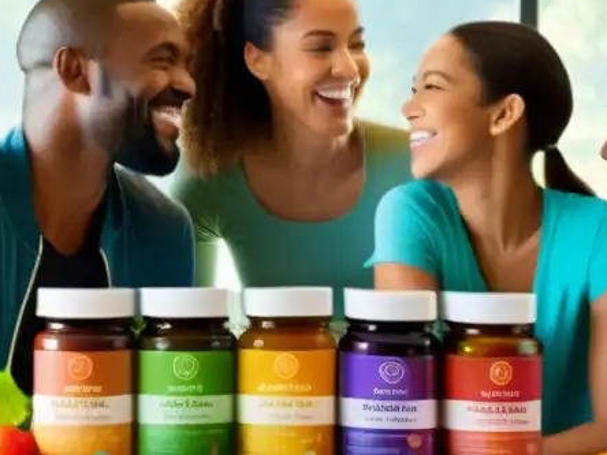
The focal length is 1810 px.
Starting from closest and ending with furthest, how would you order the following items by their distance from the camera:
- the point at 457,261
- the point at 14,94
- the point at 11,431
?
the point at 11,431
the point at 457,261
the point at 14,94

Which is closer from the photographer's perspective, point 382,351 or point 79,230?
point 382,351

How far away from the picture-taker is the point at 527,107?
206 cm

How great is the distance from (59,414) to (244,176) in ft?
2.92

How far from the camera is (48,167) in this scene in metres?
2.12

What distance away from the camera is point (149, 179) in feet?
8.00

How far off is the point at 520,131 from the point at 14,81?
2.58 m

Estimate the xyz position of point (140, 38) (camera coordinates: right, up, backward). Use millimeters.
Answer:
(-185, 213, -2042)

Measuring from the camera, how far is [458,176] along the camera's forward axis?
6.73ft

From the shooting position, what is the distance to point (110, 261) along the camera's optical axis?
2.16 metres

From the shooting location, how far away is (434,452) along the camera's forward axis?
1.72 meters

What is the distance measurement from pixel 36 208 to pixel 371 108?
2315 mm

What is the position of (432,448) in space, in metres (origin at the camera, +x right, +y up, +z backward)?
(0.12, -0.21, -1.71)

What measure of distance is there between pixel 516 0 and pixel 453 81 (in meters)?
2.41

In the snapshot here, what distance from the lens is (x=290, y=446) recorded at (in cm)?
169

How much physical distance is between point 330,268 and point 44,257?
541 millimetres

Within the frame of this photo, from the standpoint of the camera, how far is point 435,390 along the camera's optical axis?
67.6 inches

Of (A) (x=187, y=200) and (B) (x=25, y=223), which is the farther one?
(A) (x=187, y=200)

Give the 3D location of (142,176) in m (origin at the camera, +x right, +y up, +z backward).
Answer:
(-0.20, 0.06, -2.31)

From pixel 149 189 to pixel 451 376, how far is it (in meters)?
0.66

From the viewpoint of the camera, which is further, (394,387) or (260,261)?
(260,261)

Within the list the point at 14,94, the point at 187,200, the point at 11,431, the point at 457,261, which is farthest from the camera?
the point at 14,94

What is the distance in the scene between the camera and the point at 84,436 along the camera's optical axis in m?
1.68
